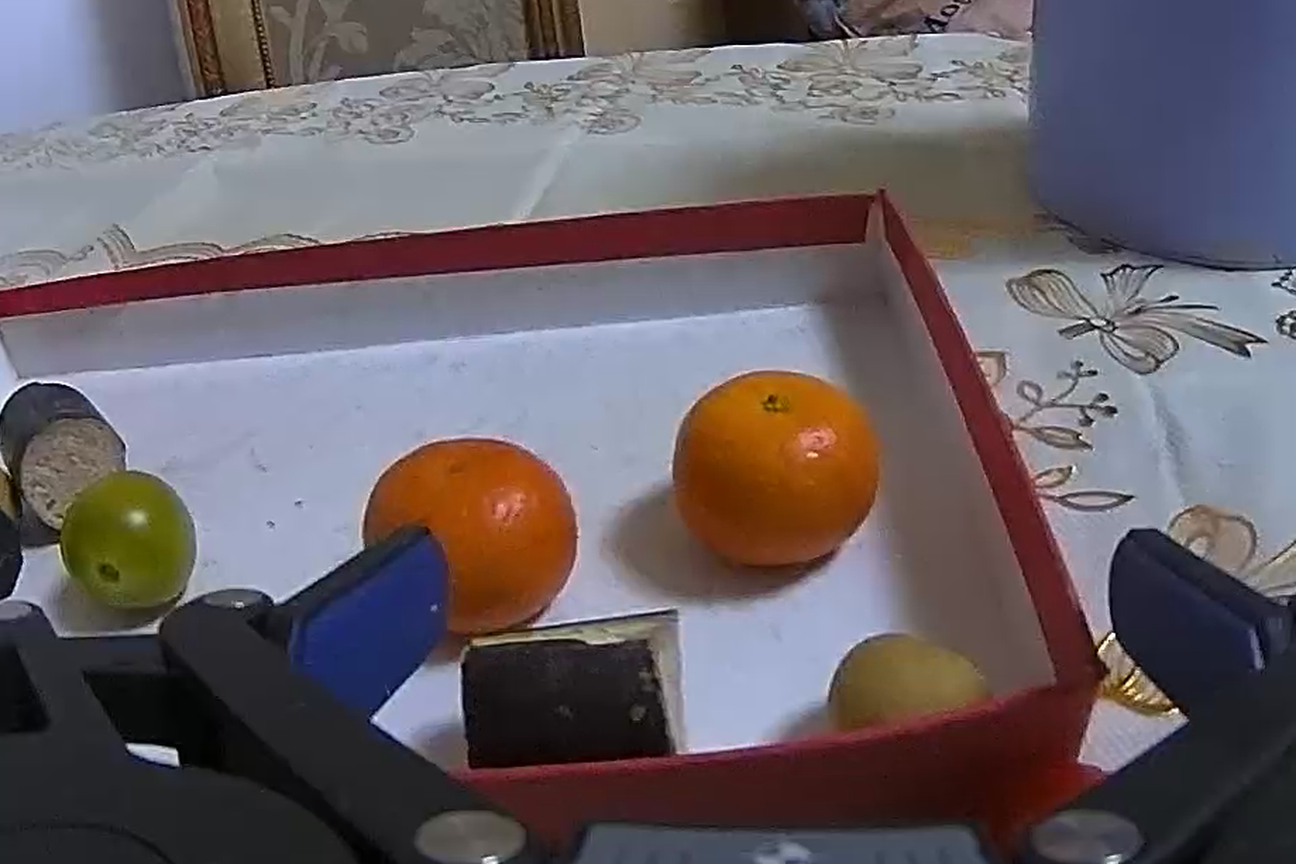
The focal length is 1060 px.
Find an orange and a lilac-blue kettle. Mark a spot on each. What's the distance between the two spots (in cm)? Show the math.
Orange: pixel (773, 454), depth ≈ 20.9 cm
Lilac-blue kettle: pixel (1234, 27), depth ≈ 31.1 cm
Gap in the image plane ≈ 18.9 cm
Depth gap = 31.1 - 20.9 = 10.2 cm
Distance = √(gap in the image plane² + depth gap²) = √(18.9² + 10.2²) = 21.5 cm
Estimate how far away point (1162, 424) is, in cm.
25.6
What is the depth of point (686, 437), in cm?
21.9
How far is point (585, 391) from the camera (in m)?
0.287
